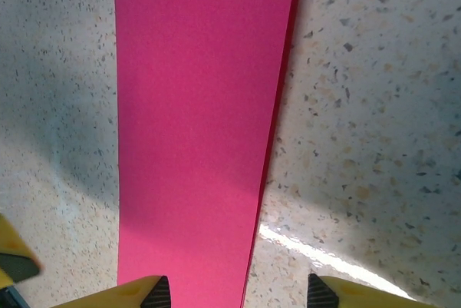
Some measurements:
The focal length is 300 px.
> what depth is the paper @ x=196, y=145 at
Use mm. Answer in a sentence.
The scene depth at the paper @ x=196, y=145 is 139 millimetres.
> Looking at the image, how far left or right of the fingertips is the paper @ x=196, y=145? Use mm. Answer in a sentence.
I need to move sideways to line up with the paper @ x=196, y=145, and the move is 19 millimetres left.
